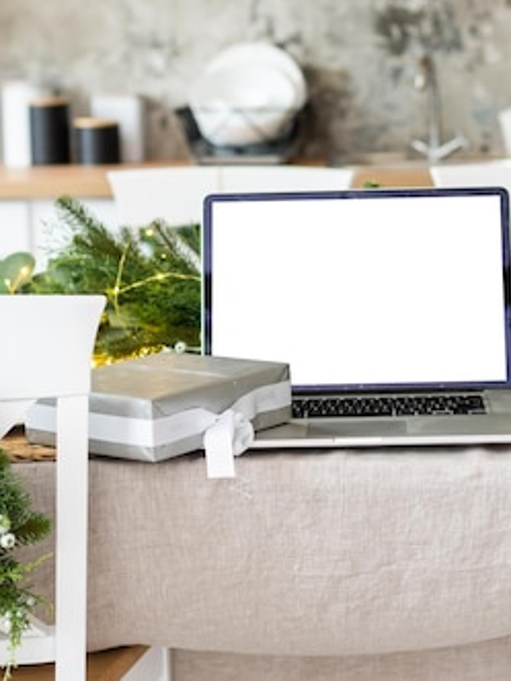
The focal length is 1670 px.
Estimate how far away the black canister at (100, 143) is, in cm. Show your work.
Edge pixels: (74, 140), (120, 140)
Real size ≈ 10.9 cm
Apparent size = 120 - 74 = 46 px
Depth = focal length * real size / apparent size = 1670 * 10.9 / 46 = 395.7 cm
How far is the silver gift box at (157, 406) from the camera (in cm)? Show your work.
Edge pixels: (30, 406), (291, 406)
Real size ≈ 25.9 cm
Apparent size = 291 - 30 = 261 px
Depth = focal length * real size / apparent size = 1670 * 25.9 / 261 = 165.7 cm
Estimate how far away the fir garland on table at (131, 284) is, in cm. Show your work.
Edge pixels: (34, 280), (200, 279)
Real size ≈ 20.4 cm
Apparent size = sqrt((200 - 34)^2 + (280 - 279)^2) = 166 px
Depth = focal length * real size / apparent size = 1670 * 20.4 / 166 = 205.2 cm
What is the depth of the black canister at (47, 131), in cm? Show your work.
Edge pixels: (48, 98), (51, 165)
Real size ≈ 16.1 cm
Apparent size = sqrt((51 - 48)^2 + (165 - 98)^2) = 67 px
Depth = focal length * real size / apparent size = 1670 * 16.1 / 67 = 401.3 cm
